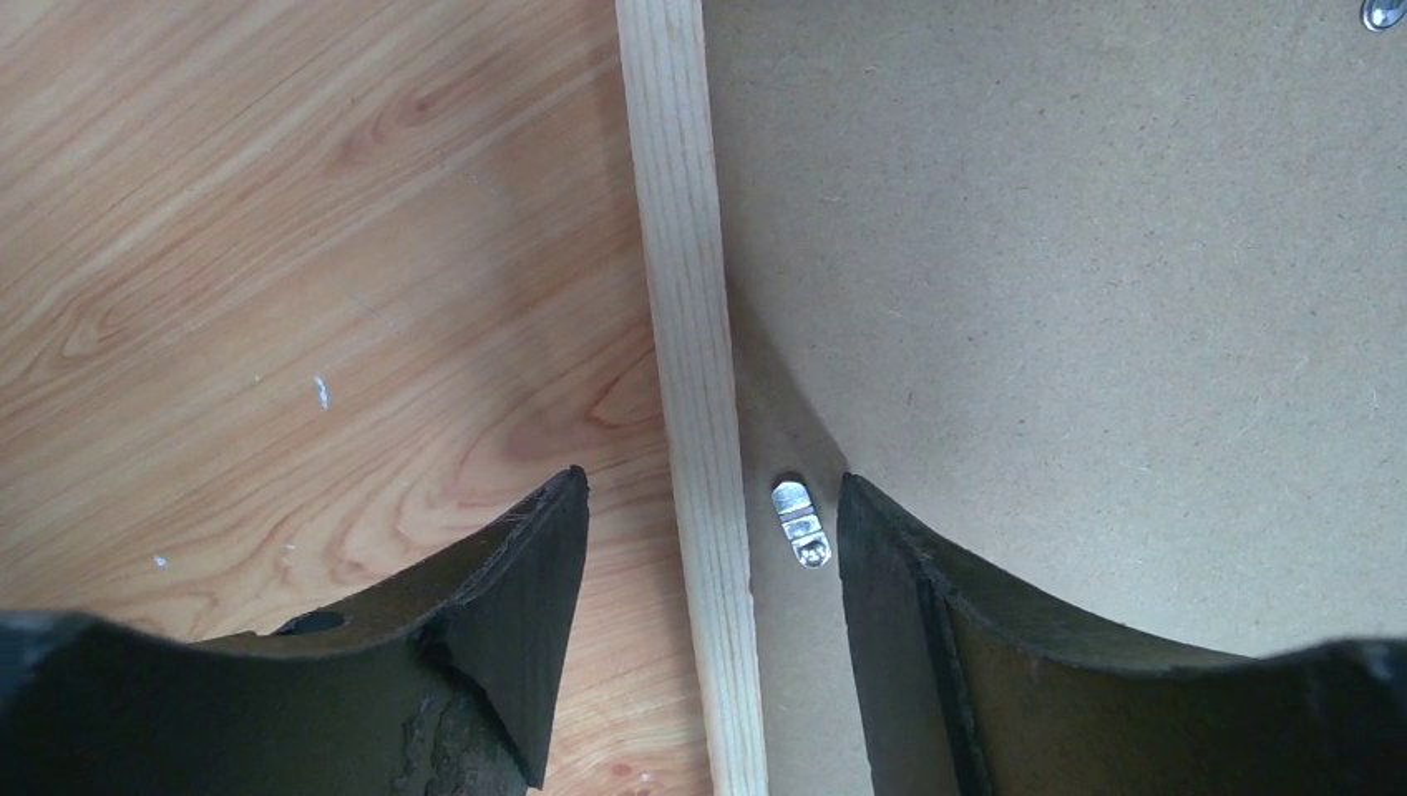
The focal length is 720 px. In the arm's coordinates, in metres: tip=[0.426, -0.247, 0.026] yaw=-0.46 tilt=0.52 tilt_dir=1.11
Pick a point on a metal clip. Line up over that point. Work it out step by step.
Metal clip: pixel (793, 506)
Going straight down, the gripper lands at: (709, 480)
Error right in the image ≈ 0.018 m
Error up in the image ≈ -0.008 m
Image right, in the arm's axes = (cos(yaw), sin(yaw)) = (cos(-0.46), sin(-0.46)) = (0.896, -0.444)
Image up, in the arm's axes = (-sin(yaw), cos(yaw)) = (0.444, 0.896)
Move = error right * image right + error up * image up = 0.018 * (0.896, -0.444) + (-0.008) * (0.444, 0.896) = (0.013, -0.015) m
Target = tip + move = (0.426, -0.247) + (0.013, -0.015) = (0.439, -0.262) m
Distance to move = sqrt(0.013^2 + (-0.015)^2) = 0.01985 m
Lined up to begin with (within 0.02 m)? 0.01985 < 0.02, so yes
